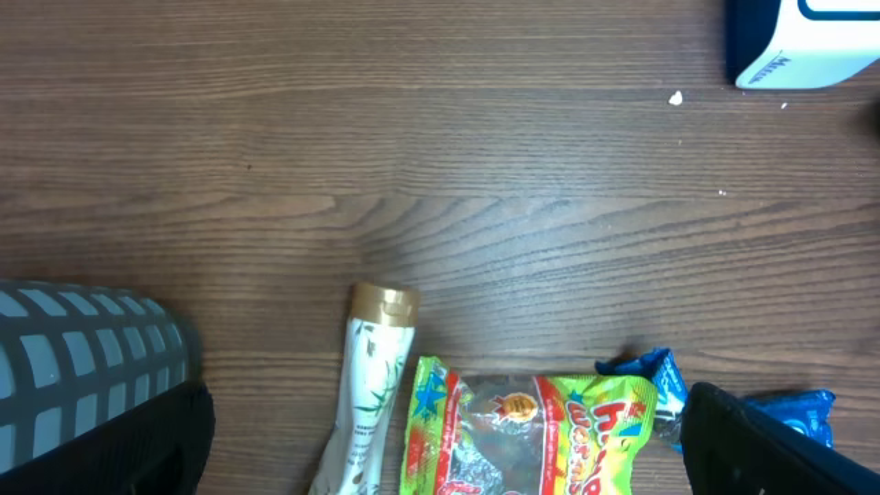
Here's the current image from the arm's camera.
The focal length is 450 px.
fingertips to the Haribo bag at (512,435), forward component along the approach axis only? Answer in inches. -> Something like 5.8 in.
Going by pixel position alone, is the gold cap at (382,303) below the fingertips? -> No.
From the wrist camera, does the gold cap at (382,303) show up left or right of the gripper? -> I'd say left.
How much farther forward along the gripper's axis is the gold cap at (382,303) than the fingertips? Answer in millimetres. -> Estimated 184 mm.
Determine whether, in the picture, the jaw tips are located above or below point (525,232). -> In the picture, the jaw tips are below point (525,232).
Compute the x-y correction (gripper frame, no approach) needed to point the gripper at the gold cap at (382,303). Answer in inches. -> The alignment correction needed for the gold cap at (382,303) in the gripper's frame is 1.6 in to the left and 3.7 in down.
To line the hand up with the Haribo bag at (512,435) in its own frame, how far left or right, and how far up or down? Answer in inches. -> It's 1.9 in to the right and 7.0 in down in the gripper's frame.
